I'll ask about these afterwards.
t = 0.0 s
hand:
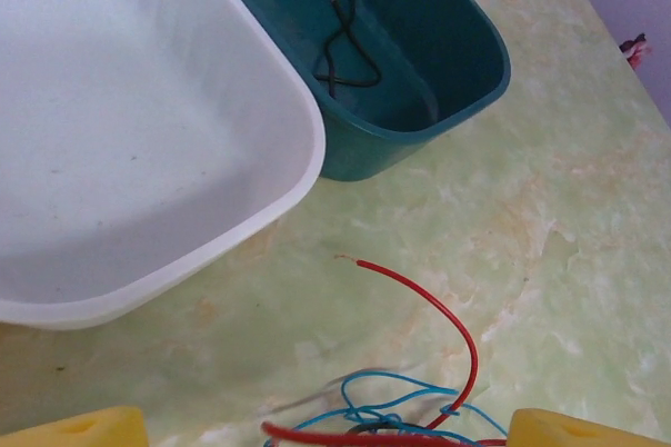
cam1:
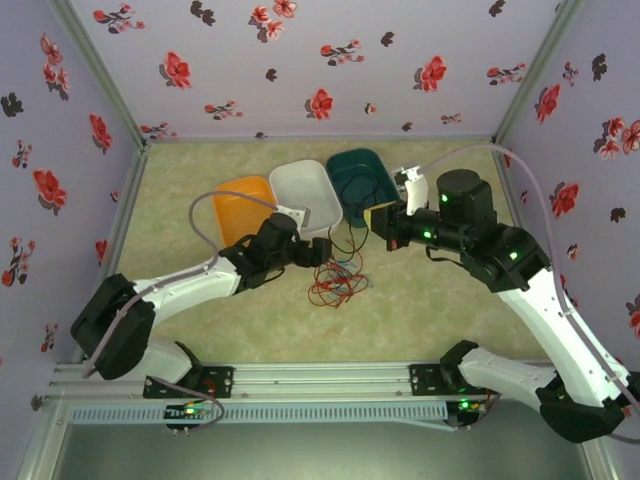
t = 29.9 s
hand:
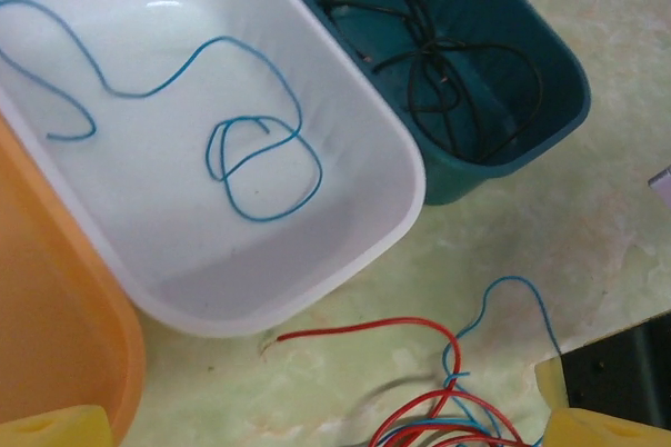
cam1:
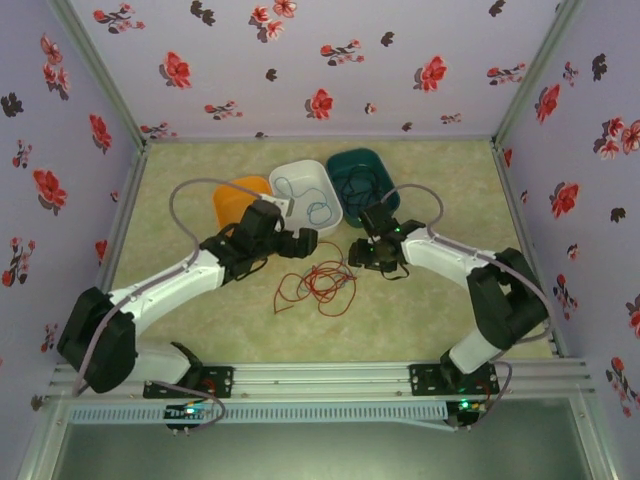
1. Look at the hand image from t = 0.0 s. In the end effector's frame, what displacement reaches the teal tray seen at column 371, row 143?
Right 0.021 metres, then up 0.021 metres, then forward 0.150 metres.
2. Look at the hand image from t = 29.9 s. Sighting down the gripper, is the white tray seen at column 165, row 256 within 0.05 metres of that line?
No.
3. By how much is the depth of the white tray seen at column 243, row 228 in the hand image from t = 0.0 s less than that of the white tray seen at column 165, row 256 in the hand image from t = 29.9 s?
0.075 metres.
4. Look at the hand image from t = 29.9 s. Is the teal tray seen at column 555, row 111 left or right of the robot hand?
Right.
